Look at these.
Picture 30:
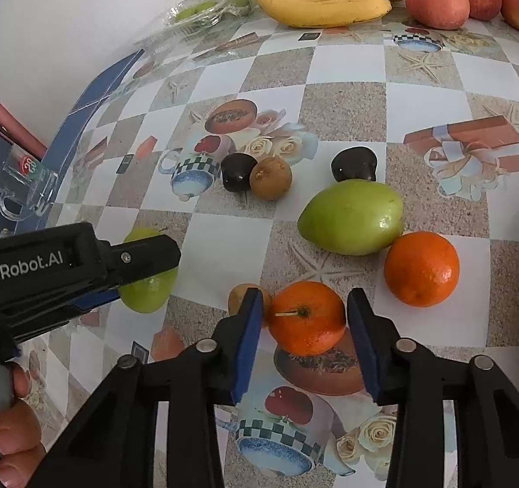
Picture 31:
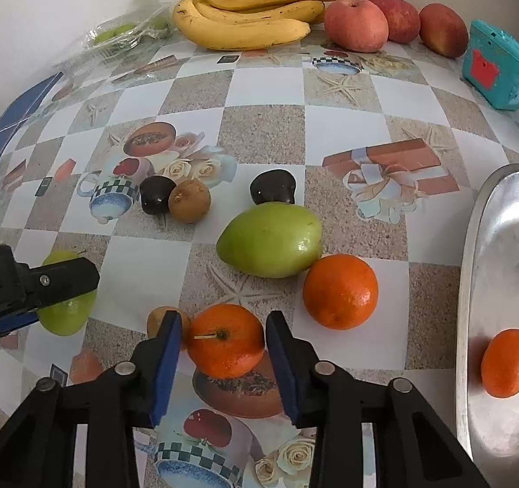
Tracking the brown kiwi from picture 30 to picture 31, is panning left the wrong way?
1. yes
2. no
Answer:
2
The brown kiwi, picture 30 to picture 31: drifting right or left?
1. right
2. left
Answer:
2
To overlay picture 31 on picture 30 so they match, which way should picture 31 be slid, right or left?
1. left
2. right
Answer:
2
